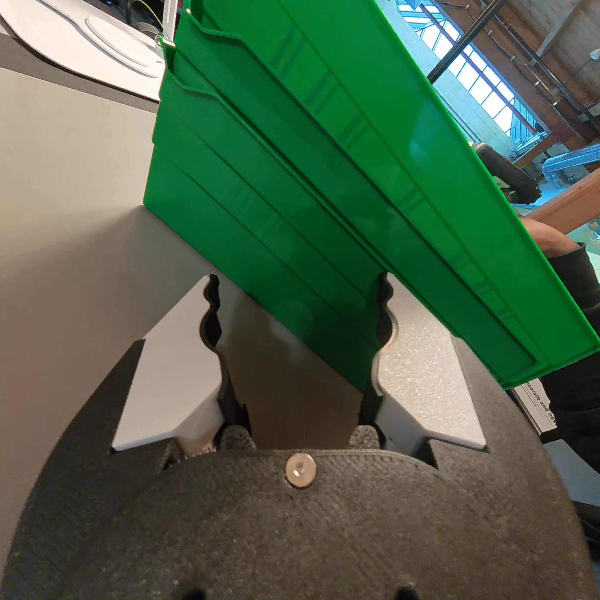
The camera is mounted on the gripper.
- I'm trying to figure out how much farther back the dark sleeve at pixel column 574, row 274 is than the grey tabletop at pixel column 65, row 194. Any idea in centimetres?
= 17.2
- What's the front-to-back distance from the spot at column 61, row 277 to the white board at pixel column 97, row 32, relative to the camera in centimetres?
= 14.0
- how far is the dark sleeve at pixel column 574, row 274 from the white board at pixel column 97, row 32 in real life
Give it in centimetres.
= 63.0
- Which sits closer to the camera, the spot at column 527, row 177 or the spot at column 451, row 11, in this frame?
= spot at column 527, row 177
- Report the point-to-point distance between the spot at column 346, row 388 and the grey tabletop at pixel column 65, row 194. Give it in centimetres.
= 24.5
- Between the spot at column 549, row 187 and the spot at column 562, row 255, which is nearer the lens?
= spot at column 562, row 255
